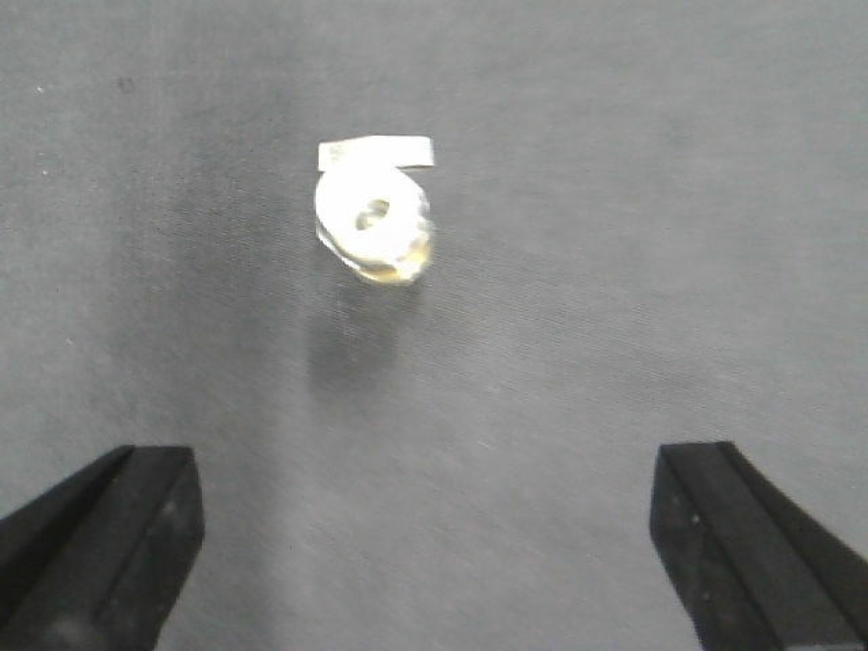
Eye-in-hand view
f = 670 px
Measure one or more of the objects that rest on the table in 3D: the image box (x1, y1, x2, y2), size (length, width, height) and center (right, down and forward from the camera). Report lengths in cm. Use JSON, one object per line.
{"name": "roll of clear tape", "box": [315, 156, 433, 283], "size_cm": [4.1, 3.7, 9.6], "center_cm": [-2.1, -3.8, 28.6]}

